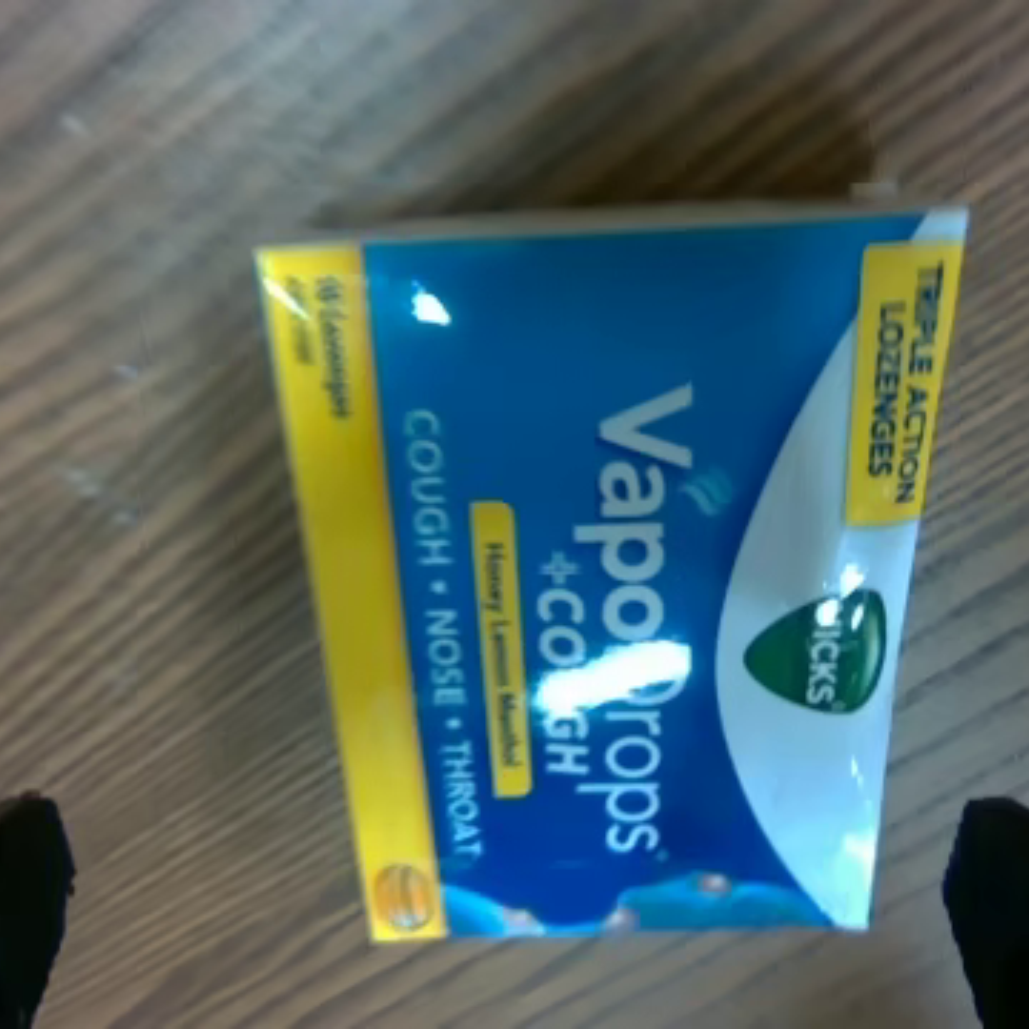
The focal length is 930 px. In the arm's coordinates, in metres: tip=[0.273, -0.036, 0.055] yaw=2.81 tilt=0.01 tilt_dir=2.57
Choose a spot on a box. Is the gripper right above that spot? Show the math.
Box: pixel (613, 398)
Going straight down, the gripper lands at: (493, 661)
Offset right in the picture ≈ 0.014 m
Offset up in the picture ≈ 0.037 m
Picture right, in the arm's axes = (cos(yaw), sin(yaw)) = (cos(2.81), sin(2.81)) = (-0.946, 0.326)
Picture up, in the arm's axes = (-sin(yaw), cos(yaw)) = (-0.326, -0.946)
Move = offset right × picture right + offset up × picture up = 0.014 × (-0.946, 0.326) + 0.037 × (-0.326, -0.946) = (-0.025, -0.030) m
New position = tip + move = (0.273, -0.036) + (-0.025, -0.030) = (0.248, -0.066) m
Distance to move = √((-0.025)² + (-0.030)²) = 0.039 m
Lined up (within 0.02 m)? 0.039 ≥ 0.02, so no
